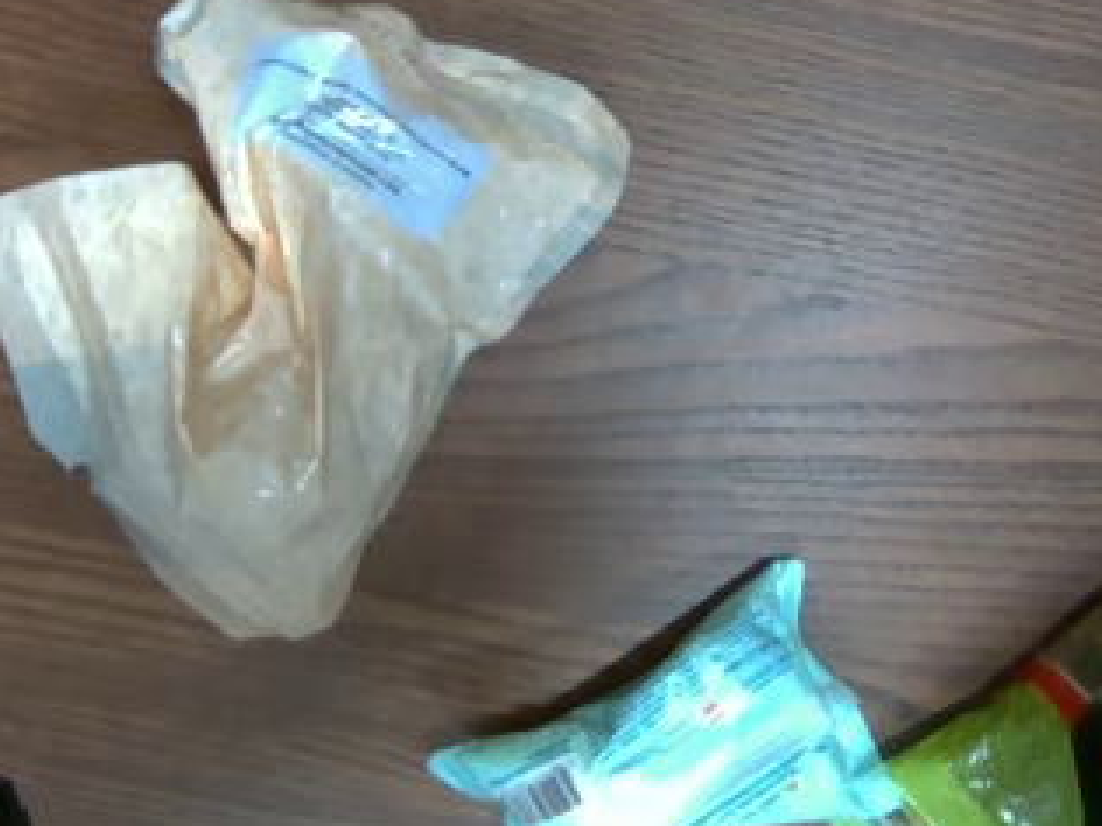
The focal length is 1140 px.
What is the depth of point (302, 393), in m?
0.316
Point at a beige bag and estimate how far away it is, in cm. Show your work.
Pixel: (236, 351)
Opposite edges: (101, 491), (413, 30)
Size in the image = sqrt((413 - 101)^2 + (491 - 30)^2) = 557 px
True size: about 15.8 cm
Distance from the camera = focal length * true size / size in the image = 1140 * 15.8 / 557 = 32.3 cm
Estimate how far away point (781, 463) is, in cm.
37.7
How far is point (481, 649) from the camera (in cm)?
37.5
